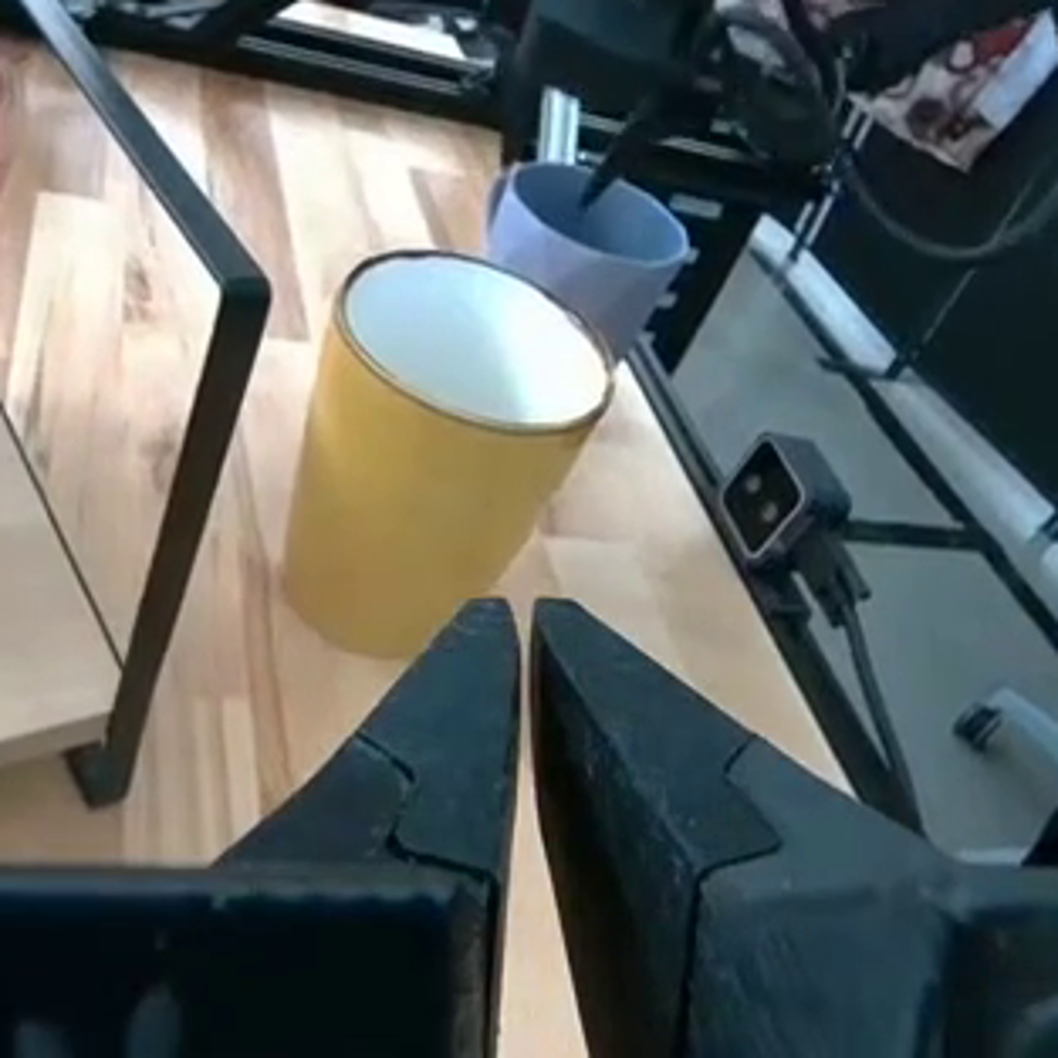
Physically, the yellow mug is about 14 cm in length.
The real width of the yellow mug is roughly 8 cm.
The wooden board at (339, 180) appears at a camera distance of 67 cm.
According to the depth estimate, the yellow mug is 35 cm from the camera.
